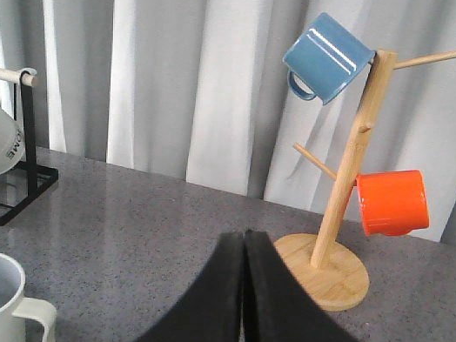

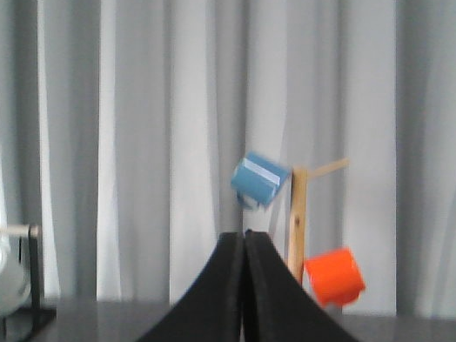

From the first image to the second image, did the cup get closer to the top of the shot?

no

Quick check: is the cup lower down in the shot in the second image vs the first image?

yes

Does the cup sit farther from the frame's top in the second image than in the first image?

yes

